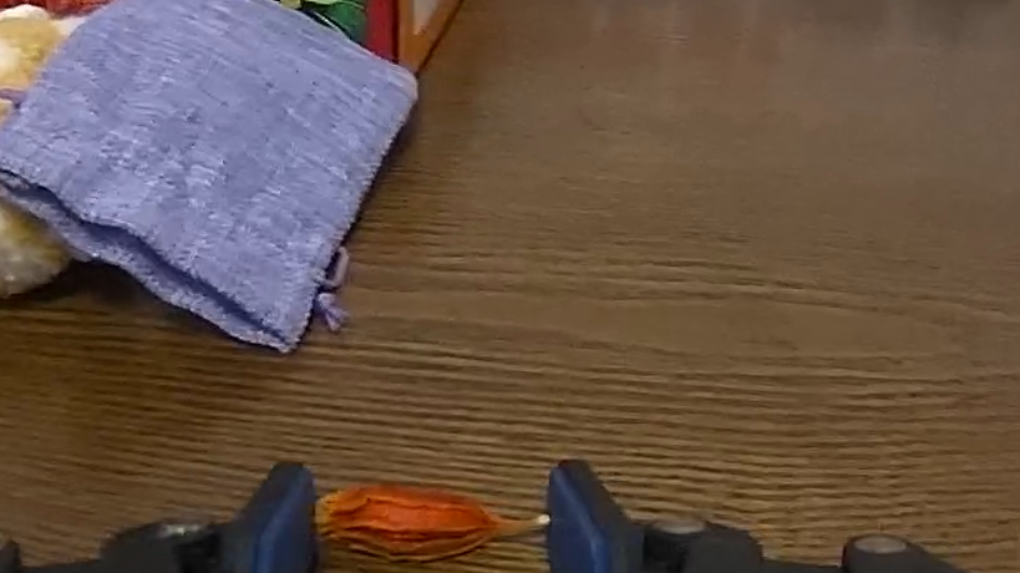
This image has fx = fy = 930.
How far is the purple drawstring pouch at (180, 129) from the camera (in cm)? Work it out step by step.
Physical size: about 9.4 cm
Edge pixels: (48, 60), (354, 220)
Size in the image = sqrt((354 - 48)^2 + (220 - 60)^2) = 345 px
Depth = focal length * physical size / size in the image = 930 * 9.4 / 345 = 25.3 cm
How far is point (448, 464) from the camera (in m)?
0.19
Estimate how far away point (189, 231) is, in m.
0.21
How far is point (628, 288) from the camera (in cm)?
23.4
